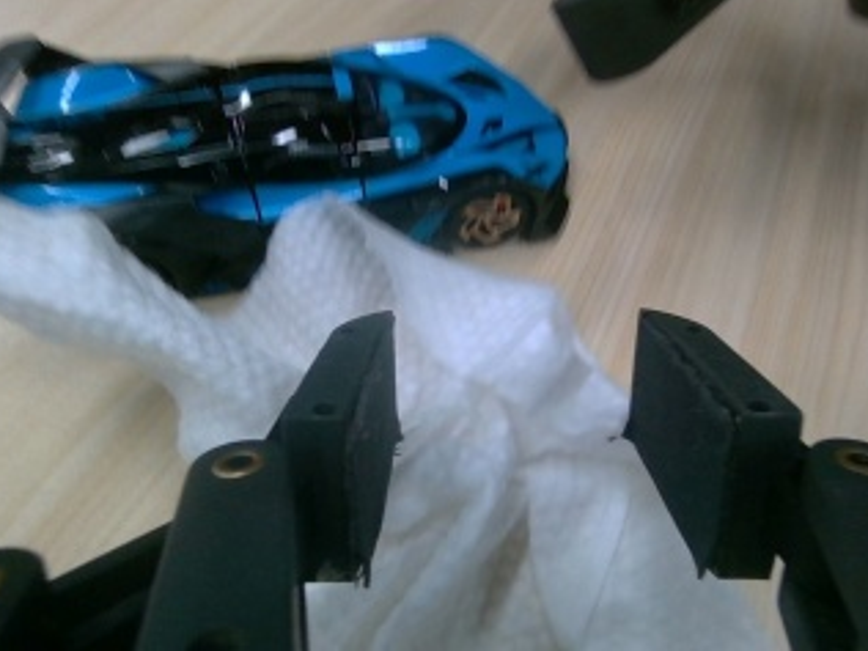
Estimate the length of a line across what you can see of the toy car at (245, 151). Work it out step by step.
True size ≈ 5.4 cm
Edges: (245, 65), (246, 285)
Size in pixels = √((246 − 245)² + (285 − 65)²) = 220 px
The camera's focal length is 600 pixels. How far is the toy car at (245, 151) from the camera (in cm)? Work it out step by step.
Depth = focal length × true size ÷ size in pixels = 600 × 5.4 ÷ 220 = 14.7 cm
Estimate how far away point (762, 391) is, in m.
0.072
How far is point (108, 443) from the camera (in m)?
0.126
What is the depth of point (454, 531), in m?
0.093
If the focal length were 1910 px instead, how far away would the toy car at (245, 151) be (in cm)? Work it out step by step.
Depth = focal length × true size ÷ size in pixels = 1910 × 5.4 ÷ 220 = 46.9 cm
